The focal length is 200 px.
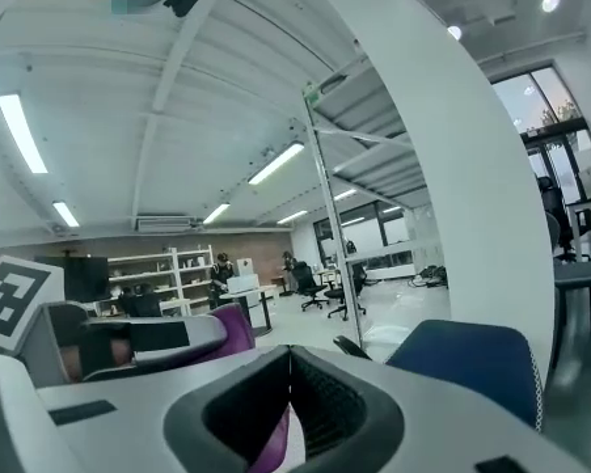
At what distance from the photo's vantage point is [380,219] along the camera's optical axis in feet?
16.62

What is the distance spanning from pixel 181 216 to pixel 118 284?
219.4 centimetres

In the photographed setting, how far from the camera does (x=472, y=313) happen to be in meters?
0.34

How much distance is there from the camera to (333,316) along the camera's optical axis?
3.30 m

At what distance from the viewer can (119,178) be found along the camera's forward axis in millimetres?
2543

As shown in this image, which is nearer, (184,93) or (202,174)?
(184,93)

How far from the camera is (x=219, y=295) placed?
332.1 centimetres

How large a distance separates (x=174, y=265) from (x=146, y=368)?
519.0 centimetres

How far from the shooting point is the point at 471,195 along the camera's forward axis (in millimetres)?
352

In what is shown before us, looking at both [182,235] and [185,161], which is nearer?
[185,161]

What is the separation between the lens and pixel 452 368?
0.30m

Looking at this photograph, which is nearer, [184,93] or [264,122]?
[184,93]

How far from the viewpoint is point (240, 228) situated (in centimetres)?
530.5

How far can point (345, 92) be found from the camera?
3.010ft

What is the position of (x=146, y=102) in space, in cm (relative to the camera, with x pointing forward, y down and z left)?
(154.0, -139.7, 151.3)

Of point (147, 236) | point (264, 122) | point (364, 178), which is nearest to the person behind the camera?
point (364, 178)

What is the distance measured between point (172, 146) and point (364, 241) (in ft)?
15.60

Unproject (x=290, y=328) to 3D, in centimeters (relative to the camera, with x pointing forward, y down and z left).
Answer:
(311.0, 153.9, 8.7)

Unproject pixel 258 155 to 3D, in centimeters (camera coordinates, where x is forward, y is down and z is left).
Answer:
(311.3, -133.7, 59.7)

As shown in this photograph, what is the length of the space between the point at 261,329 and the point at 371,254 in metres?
3.08

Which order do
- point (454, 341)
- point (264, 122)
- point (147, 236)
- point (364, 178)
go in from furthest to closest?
point (147, 236) → point (264, 122) → point (364, 178) → point (454, 341)

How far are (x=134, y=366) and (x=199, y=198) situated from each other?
180.61 inches

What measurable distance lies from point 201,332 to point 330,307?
4.13 m
